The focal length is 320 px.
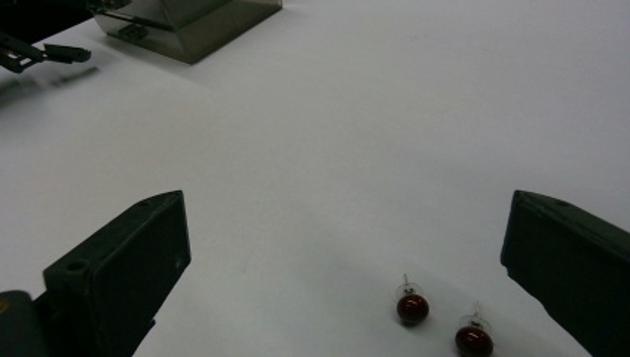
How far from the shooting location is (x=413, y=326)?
12.1 centimetres

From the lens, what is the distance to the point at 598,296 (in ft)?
0.21

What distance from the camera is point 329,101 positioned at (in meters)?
0.23

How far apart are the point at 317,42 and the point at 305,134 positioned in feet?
0.43

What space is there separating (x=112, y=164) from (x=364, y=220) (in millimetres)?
191

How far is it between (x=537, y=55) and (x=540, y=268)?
20.2 cm

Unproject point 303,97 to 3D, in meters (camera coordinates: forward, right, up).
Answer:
(0.241, -0.008, 0.060)

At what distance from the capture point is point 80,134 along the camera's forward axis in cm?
27.4

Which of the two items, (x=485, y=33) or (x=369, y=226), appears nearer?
(x=369, y=226)

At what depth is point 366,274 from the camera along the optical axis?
0.454ft

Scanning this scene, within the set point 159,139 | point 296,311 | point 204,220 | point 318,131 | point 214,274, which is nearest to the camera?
point 296,311

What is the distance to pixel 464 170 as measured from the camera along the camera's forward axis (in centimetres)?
16.5

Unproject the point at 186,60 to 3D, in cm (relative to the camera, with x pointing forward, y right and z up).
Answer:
(31.8, -12.6, 11.6)

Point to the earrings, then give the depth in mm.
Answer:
(412, 307), 119 mm

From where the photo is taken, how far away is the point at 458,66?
0.748ft

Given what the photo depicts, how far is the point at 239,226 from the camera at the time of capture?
17.0cm

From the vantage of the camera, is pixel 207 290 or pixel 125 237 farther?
pixel 207 290

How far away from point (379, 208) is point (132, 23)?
349 mm
